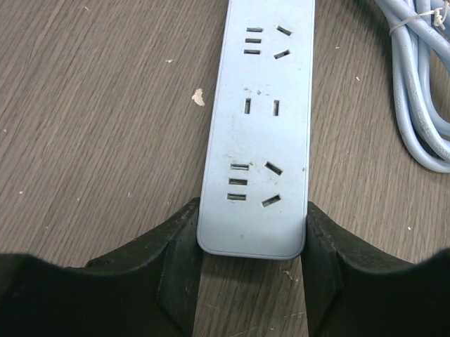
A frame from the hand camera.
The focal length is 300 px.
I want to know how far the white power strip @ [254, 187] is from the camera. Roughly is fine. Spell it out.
Twelve centimetres.

